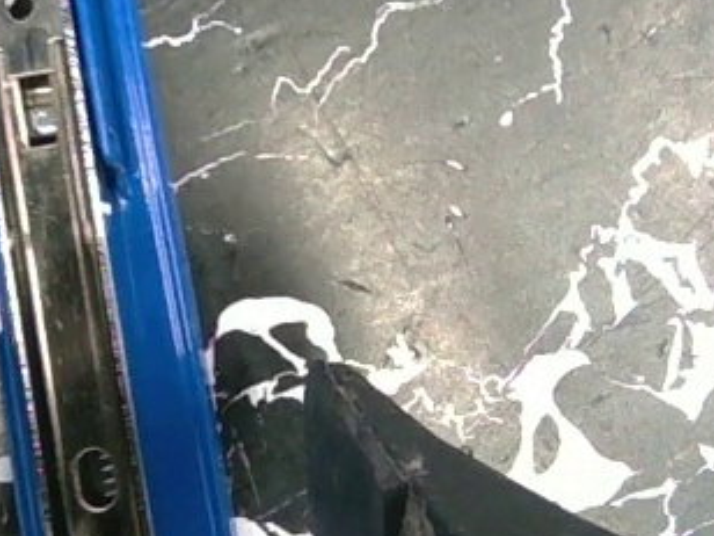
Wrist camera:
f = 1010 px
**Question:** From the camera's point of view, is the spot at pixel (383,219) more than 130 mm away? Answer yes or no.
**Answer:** yes

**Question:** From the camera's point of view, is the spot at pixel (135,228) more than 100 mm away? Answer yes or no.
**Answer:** yes

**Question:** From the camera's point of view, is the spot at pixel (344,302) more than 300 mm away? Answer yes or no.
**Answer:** no

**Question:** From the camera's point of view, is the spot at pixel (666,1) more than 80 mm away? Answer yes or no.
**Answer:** yes

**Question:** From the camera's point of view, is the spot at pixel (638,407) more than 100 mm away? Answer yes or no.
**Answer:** yes

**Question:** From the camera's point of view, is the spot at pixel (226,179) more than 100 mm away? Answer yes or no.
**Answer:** yes

